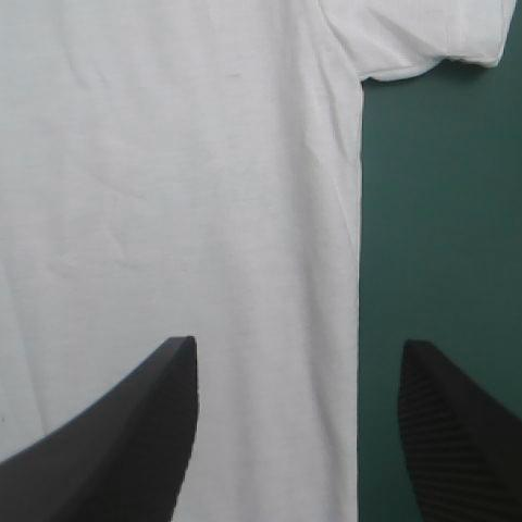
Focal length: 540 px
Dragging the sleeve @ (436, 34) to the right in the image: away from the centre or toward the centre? away from the centre
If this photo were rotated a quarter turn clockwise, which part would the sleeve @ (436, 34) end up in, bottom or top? bottom
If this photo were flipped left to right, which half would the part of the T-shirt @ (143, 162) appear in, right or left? right
